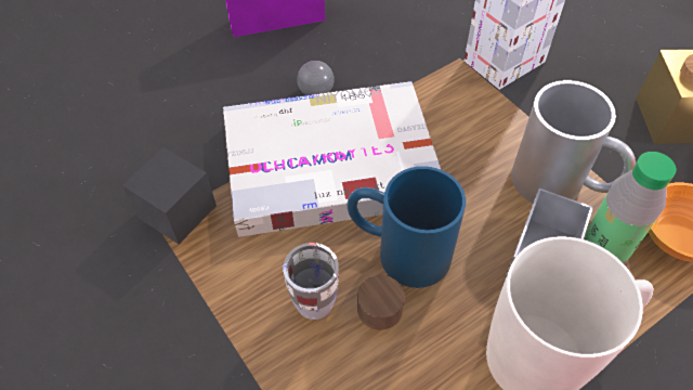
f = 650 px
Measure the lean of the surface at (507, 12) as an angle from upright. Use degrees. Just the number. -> 0
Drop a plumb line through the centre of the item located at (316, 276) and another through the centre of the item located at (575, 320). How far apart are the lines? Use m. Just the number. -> 0.204
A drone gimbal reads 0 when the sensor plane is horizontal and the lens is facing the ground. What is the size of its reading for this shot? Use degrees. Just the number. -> 35
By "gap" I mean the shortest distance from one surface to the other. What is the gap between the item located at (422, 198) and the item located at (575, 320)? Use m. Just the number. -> 0.061
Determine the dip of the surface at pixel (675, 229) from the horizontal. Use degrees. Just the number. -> 0
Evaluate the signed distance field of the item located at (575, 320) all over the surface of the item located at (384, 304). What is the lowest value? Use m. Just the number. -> 0.078
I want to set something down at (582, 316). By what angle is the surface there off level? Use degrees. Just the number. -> 86
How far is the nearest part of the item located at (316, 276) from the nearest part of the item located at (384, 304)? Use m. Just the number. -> 0.018
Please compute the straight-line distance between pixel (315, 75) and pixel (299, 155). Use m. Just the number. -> 0.110
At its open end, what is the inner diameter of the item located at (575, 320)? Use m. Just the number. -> 0.093
